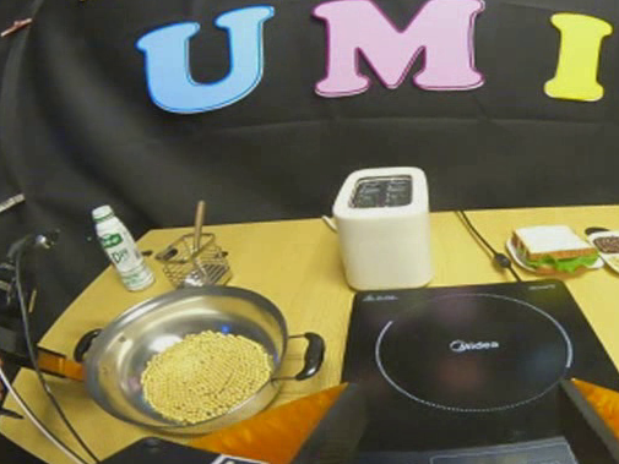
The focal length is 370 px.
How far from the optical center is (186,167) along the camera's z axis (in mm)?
929

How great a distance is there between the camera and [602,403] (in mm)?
84

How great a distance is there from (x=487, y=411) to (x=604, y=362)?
0.14 metres

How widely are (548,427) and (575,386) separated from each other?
0.605ft

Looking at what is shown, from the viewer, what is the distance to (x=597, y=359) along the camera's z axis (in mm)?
267

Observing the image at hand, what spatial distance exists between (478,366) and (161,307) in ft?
1.42

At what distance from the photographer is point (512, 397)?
0.26 meters

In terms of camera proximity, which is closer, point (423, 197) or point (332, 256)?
point (423, 197)

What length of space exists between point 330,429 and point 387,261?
40.3cm

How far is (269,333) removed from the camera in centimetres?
42.6

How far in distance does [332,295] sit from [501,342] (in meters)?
0.27

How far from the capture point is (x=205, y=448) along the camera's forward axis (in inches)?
3.60

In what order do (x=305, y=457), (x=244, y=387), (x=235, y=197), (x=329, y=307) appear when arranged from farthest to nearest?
(x=235, y=197), (x=329, y=307), (x=244, y=387), (x=305, y=457)

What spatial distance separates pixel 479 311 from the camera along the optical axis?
1.256 ft

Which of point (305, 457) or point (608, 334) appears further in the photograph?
point (608, 334)

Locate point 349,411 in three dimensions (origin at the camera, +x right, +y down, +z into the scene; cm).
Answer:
(1.0, 7.7, 12.7)

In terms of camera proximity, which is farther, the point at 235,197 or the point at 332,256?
the point at 235,197

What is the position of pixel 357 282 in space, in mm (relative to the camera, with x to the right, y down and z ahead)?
(68, 81, 527)

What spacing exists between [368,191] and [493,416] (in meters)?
0.39

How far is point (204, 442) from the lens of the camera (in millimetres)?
96

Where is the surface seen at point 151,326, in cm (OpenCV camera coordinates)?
(-24.6, 13.7, 47.5)

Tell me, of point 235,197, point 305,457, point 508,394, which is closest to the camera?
point 305,457

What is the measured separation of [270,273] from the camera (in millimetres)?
646
